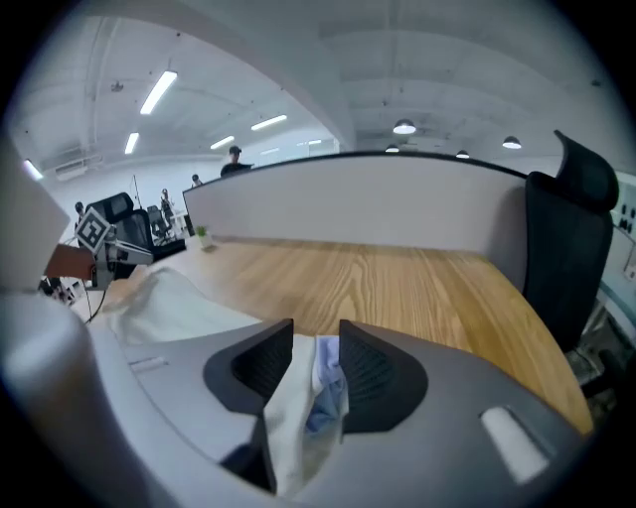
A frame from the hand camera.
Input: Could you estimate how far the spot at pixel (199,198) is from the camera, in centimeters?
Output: Its depth is about 59.1cm.
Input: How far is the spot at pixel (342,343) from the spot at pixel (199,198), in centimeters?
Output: Somewhere around 82.3cm.
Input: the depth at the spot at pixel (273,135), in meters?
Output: 4.342m.
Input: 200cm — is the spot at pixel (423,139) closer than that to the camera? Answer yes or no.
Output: No
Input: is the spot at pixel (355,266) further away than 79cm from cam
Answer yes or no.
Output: No
